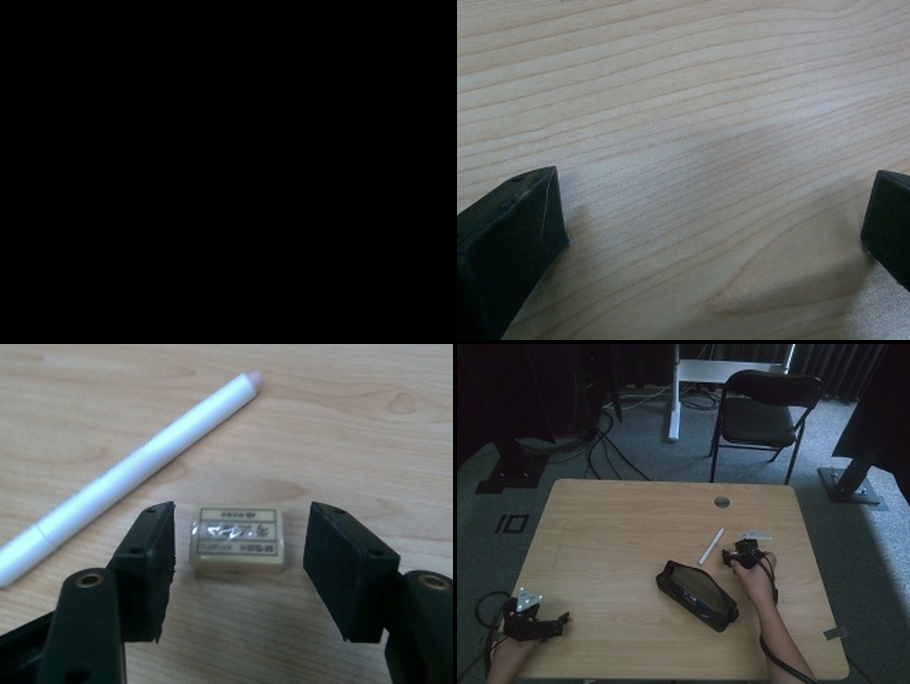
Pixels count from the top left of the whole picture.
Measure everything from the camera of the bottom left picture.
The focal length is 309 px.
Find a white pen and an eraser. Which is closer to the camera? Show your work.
White pen: at (125, 474), depth ≈ 12.7 cm
Eraser: at (237, 537), depth ≈ 10.6 cm
Depths: 10.6 < 12.7
Closer: eraser
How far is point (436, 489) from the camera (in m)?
0.121
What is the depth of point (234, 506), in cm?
11.2
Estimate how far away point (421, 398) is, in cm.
14.4
